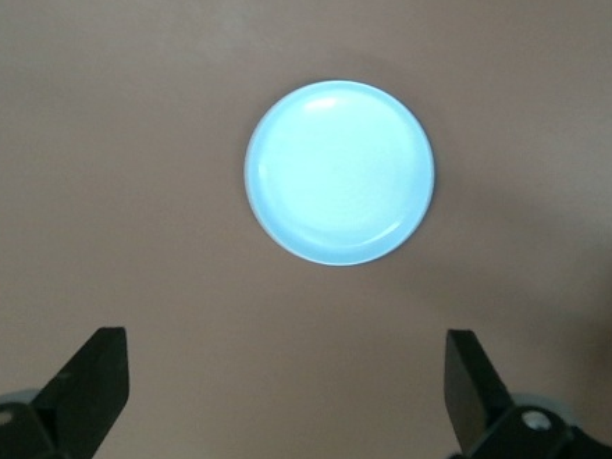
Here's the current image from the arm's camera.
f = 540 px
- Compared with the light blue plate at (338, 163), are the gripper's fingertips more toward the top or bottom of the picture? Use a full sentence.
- The gripper's fingertips are closer to the bottom edge than the light blue plate at (338, 163).
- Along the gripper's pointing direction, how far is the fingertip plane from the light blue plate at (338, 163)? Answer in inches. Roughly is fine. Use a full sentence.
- Looking down the gripper's axis, the fingertips are behind the light blue plate at (338, 163) by 15 in.
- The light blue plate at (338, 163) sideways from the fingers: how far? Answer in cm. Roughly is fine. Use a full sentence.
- Measured sideways from the fingers, the position of the light blue plate at (338, 163) is 3 cm to the right.
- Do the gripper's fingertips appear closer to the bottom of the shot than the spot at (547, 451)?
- No.
